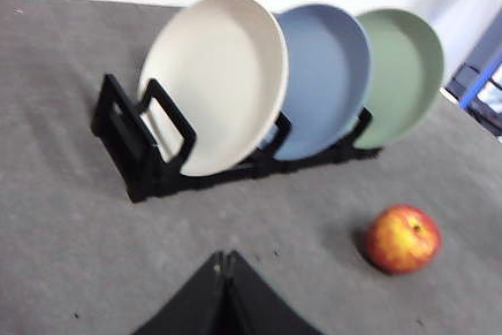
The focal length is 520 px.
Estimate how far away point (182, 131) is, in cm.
54.2
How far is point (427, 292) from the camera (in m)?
0.589
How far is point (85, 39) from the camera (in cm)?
74.0
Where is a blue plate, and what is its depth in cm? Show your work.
Location: (325, 38)
Endpoints: (322, 149), (324, 4)
Apparent span = √((324 - 322)² + (149 - 4)²) = 145 px
Actual span ≈ 18.3 cm
Distance from the camera = focal length × actual span / apparent span = 520 × 18.3 / 145 = 65.6 cm
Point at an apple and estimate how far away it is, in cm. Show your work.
Location: (404, 237)
Endpoints: (377, 265), (427, 214)
Apparent span = √((427 - 377)² + (265 - 214)²) = 71 px
Actual span ≈ 8.0 cm
Distance from the camera = focal length × actual span / apparent span = 520 × 8.0 / 71 = 58.6 cm
